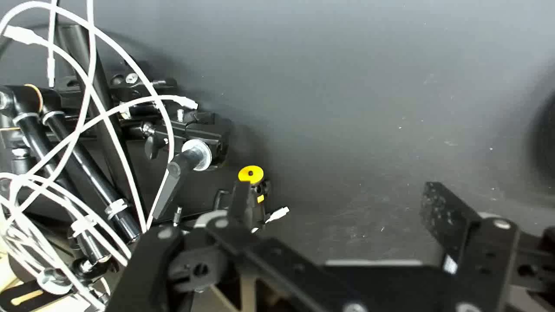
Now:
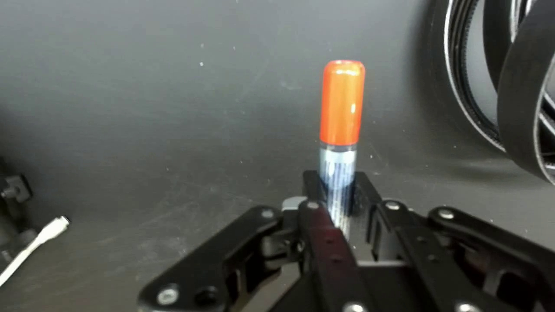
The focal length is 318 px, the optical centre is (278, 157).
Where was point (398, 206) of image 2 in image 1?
on the gripper
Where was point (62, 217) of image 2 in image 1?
[286, 207]
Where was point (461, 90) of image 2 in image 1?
out of view
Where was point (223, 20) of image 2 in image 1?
[419, 105]
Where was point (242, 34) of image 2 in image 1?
[429, 113]
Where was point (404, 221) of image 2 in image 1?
on the gripper
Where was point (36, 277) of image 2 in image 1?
hidden
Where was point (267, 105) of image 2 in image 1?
[433, 153]
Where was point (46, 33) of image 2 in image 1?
[314, 104]
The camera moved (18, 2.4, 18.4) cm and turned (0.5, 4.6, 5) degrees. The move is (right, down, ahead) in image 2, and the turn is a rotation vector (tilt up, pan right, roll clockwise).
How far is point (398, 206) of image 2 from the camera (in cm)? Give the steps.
Match in image 1: it moves with the camera, so can't triangulate
Estimated depth ≈ 12.7 cm
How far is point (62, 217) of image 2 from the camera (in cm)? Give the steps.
Match in image 1: (286, 207)
Lens distortion: small
Corrected for the turn = (286, 207) rotated by (-0.5, -4.6, -5) degrees = (265, 210)
Shift in x = 265 − 62 = 203 px
Pixels from centre = 265 − 278 = -13 px
Depth = (focal length × move right − pixels from centre × move ahead) ÷ shift = (318 × 18 − (-13) × 18.4) ÷ 203 = (5724 − (-239.2)) ÷ 203 = 5963.2 ÷ 203 = 29.4 cm
